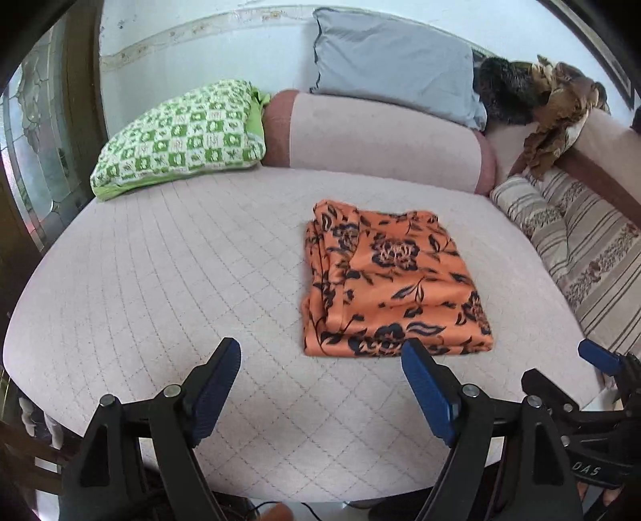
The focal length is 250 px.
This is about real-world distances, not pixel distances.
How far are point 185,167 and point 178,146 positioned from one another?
0.060 metres

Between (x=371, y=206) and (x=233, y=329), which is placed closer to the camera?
(x=233, y=329)

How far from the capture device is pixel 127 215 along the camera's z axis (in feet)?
1.472

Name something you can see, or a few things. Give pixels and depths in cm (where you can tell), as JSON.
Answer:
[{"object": "glass door", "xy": [36, 132]}, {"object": "green checked pillow", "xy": [180, 136], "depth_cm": 47.6}, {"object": "pink bolster", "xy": [381, 136], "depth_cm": 62.0}, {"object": "pink quilted mattress", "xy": [180, 280], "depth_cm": 33.9}, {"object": "grey pillow", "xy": [397, 60]}]

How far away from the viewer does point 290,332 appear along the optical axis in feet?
0.971

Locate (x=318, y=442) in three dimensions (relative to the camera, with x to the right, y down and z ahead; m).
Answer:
(-0.001, 0.167, 0.206)

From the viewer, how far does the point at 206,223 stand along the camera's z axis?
432mm

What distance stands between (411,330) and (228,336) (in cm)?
21.5

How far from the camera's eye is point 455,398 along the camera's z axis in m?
0.068

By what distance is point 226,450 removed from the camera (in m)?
0.192

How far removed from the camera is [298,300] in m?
0.331

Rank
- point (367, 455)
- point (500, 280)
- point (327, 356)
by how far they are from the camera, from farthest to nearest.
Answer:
1. point (500, 280)
2. point (327, 356)
3. point (367, 455)

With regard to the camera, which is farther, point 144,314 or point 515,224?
point 515,224

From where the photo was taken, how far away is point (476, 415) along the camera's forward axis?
5.8 centimetres

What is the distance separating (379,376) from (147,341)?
300 millimetres

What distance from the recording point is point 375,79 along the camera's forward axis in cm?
58.9

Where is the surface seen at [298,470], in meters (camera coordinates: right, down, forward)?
(-0.020, 0.192, 0.186)

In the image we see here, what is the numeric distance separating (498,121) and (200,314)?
3.778 ft
